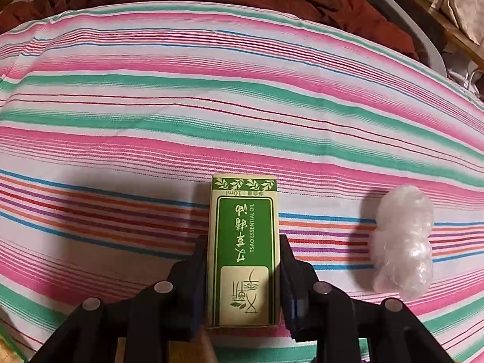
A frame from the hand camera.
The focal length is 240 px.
### Where along the depth axis is the small green essential-oil box @ column 243, row 239, counting from the camera? No need to be exact.
4 in.

### Can you tell whether the small green essential-oil box @ column 243, row 239 is broader than 0.7 in? Return a boolean.
True

